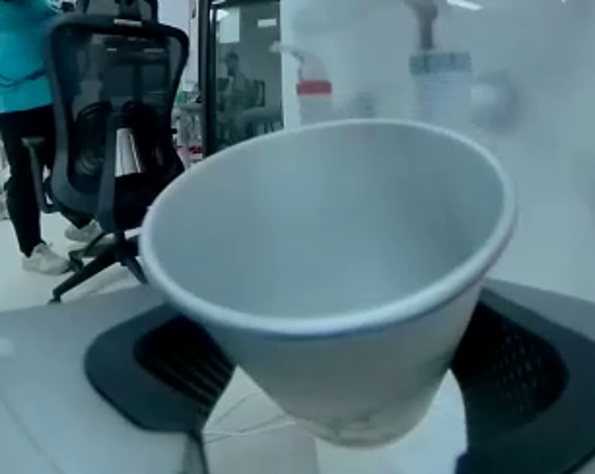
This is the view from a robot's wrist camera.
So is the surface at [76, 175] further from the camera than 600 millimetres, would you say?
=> yes
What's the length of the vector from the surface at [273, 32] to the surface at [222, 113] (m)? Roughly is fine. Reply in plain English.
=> A straight line from the surface at [273, 32] to the surface at [222, 113] would be 0.27 metres long.
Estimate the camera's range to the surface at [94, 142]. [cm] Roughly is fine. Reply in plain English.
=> The camera sees the surface at [94, 142] at a depth of 87 centimetres.
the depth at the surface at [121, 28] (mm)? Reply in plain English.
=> From the lens, the surface at [121, 28] is about 714 millimetres away.
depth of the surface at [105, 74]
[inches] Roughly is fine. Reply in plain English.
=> The estimated depth of the surface at [105, 74] from the camera is 31 inches.
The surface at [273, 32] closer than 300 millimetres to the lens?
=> no
